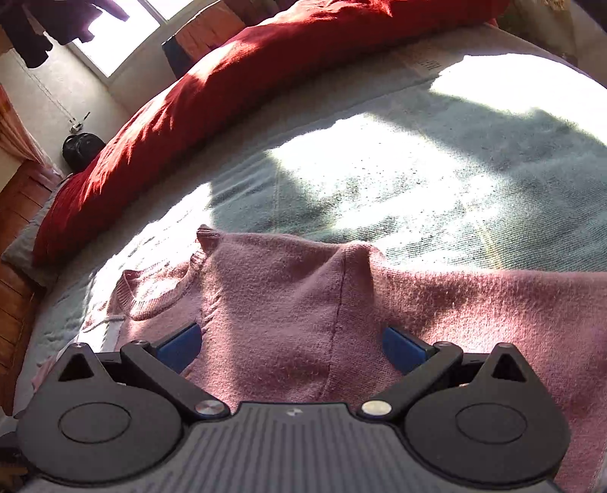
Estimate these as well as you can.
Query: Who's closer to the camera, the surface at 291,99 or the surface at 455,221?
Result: The surface at 455,221
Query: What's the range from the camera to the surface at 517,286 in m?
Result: 0.117 m
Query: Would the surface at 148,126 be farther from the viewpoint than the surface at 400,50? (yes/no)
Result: Yes
